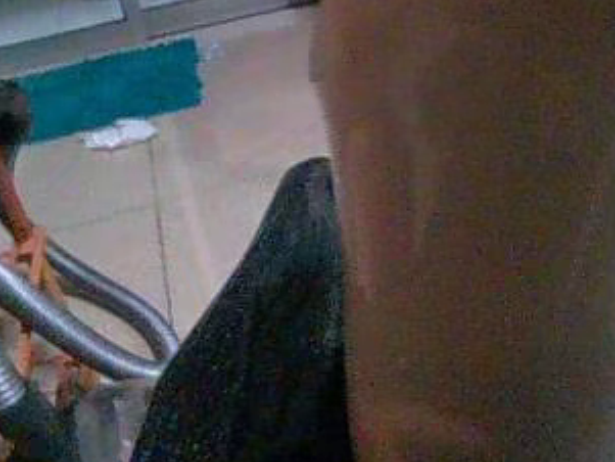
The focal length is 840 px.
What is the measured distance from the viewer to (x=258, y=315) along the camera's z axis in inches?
2.51

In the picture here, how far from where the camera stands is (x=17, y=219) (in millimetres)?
1031

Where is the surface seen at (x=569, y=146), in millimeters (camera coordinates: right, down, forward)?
(17, -5, 52)

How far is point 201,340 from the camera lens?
0.07 m

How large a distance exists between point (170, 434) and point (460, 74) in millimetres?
32

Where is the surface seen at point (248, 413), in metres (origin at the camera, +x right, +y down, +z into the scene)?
(-0.004, 0.013, 0.060)

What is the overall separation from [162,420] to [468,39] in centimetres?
3.5

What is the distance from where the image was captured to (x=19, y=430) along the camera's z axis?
68.8 centimetres

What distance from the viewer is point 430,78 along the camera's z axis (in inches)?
2.05

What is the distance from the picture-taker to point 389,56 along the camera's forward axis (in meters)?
0.05

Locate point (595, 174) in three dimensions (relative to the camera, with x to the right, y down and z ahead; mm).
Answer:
(19, -4, 53)

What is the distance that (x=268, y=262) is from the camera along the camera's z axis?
6.7 cm

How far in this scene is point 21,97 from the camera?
96.3 centimetres

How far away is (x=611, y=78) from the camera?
4.9 centimetres
